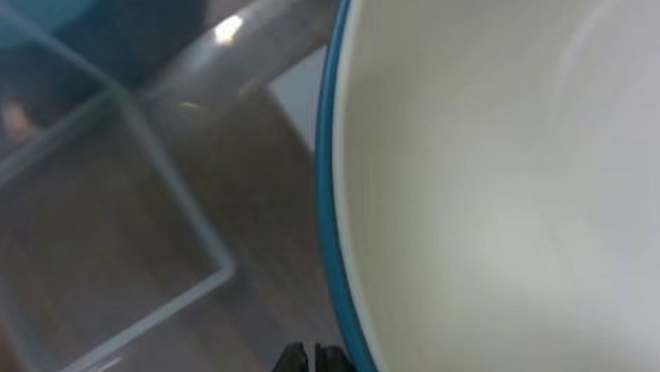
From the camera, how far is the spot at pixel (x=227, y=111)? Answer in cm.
Its depth is about 14.9 cm.
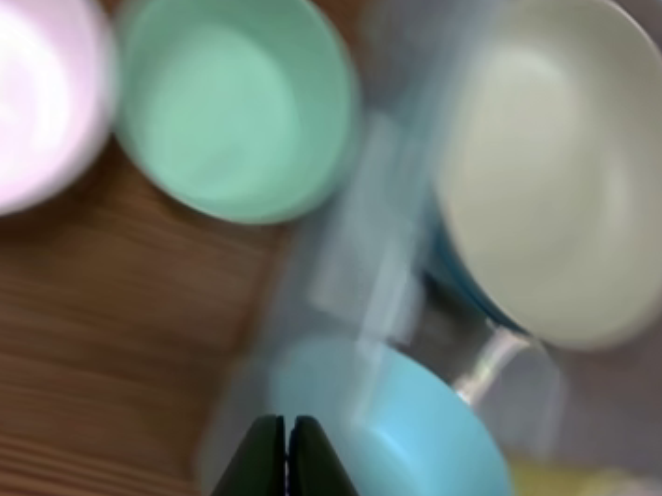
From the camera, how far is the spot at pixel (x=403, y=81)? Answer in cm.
Its depth is about 37.1 cm.
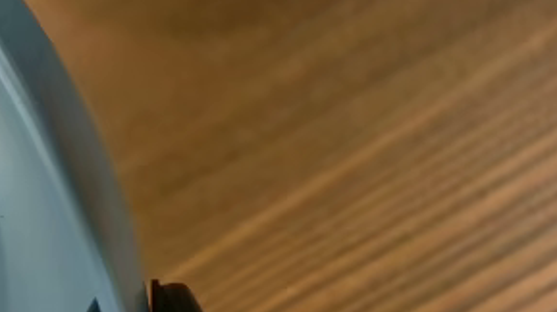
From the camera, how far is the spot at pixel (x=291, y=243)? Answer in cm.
Its depth is about 22.2 cm.
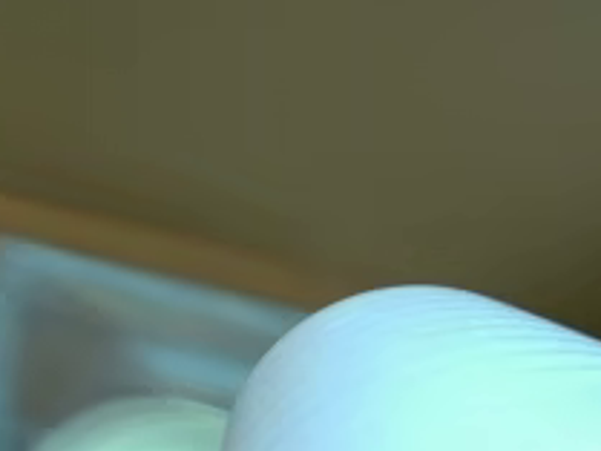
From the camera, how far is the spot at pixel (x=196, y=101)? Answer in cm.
Its depth is about 54.1 cm.
